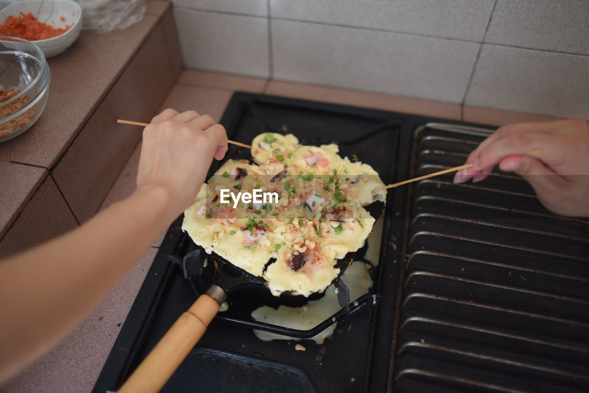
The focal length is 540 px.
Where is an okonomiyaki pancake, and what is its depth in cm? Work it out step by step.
Pixel: (288, 218)
Edge pixels: (182, 227), (383, 200)
Span in pixels = √((383 − 182)² + (227 − 200)²) = 203 px
Actual span ≈ 21.5 cm
Depth = focal length × actual span ÷ span in pixels = 540 × 21.5 ÷ 203 = 57.2 cm
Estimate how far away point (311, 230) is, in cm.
55.3
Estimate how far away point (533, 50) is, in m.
0.677
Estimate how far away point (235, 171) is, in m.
0.604
